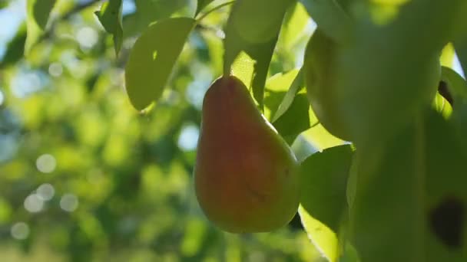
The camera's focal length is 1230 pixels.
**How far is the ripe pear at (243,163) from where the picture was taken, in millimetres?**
700 millimetres

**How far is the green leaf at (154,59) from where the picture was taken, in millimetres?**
766 millimetres

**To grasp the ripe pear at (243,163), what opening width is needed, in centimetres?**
5.7 centimetres

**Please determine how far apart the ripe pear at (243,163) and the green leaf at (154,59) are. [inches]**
4.2 inches

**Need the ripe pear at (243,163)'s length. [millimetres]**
91 millimetres

